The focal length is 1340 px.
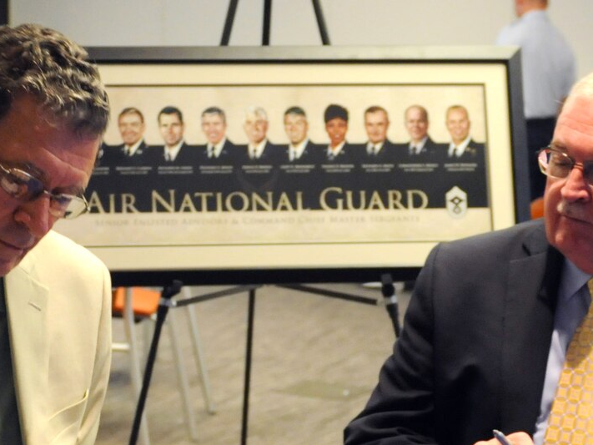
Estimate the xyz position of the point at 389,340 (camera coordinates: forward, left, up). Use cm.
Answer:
(757, -53, -67)

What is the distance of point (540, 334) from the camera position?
213 cm

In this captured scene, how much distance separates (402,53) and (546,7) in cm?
612

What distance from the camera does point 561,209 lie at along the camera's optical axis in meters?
2.10

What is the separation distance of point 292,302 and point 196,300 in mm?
5553

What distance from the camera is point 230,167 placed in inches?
124

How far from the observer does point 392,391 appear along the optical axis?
7.19 feet

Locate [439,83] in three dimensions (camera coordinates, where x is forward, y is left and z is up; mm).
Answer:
(3250, -344, 333)

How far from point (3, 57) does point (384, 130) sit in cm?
170

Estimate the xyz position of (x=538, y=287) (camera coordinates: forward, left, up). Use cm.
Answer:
(215, -39, -11)

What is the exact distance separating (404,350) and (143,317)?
3.13 m

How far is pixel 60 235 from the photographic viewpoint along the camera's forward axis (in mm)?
1893

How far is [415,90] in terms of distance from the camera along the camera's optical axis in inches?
128

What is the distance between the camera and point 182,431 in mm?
5333

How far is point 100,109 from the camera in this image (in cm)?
167

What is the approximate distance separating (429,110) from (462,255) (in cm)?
107

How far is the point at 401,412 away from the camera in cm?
217

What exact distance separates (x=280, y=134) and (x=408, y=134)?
308 mm
